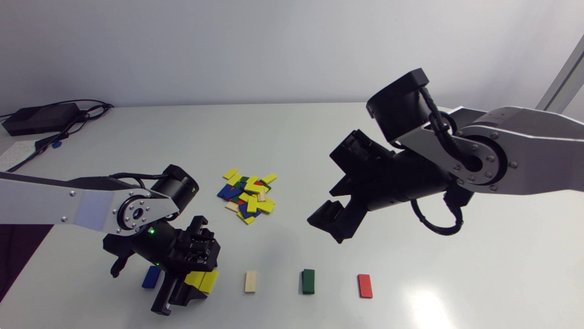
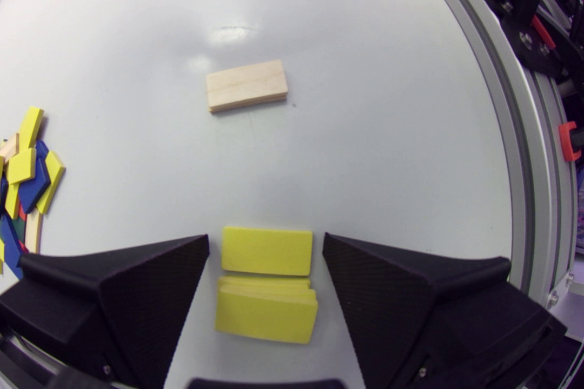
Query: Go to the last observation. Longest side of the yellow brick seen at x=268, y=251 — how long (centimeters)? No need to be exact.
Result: 4
